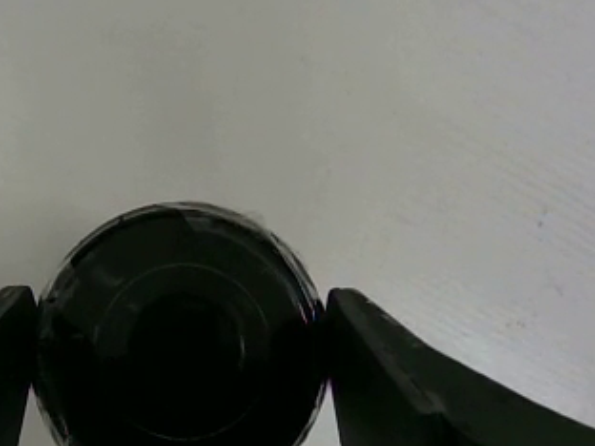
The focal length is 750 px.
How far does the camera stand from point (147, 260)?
0.14 metres

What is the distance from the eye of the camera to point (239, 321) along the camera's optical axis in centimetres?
13.7

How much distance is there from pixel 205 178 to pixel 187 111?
0.082 feet

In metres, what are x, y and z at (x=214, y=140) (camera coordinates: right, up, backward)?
(-0.029, 0.029, -0.259)

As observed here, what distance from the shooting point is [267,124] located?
0.864ft

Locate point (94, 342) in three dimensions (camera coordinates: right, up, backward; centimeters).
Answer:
(-3.8, -2.2, -13.4)

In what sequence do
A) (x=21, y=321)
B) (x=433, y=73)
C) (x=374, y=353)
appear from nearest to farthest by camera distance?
(x=374, y=353) → (x=21, y=321) → (x=433, y=73)

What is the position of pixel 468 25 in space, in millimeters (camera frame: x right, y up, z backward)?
(62, 73, -283)

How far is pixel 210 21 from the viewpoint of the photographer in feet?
0.88

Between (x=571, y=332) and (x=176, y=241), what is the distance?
6.93 inches

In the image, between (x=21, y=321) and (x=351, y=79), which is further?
(x=351, y=79)

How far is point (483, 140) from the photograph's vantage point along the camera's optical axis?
275 millimetres

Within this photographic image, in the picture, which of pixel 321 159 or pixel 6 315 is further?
pixel 321 159

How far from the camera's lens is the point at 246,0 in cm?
27.2

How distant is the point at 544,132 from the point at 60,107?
0.568 ft

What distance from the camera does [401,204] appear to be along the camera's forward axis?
265 millimetres

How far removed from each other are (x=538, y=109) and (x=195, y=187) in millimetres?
128

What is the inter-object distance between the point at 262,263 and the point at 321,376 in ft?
0.08

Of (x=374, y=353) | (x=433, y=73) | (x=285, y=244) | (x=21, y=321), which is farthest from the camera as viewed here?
(x=433, y=73)

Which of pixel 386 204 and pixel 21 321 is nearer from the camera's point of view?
pixel 21 321

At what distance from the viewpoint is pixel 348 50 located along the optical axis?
0.27 m

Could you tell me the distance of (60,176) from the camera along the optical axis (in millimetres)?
248

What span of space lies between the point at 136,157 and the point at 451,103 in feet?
0.38
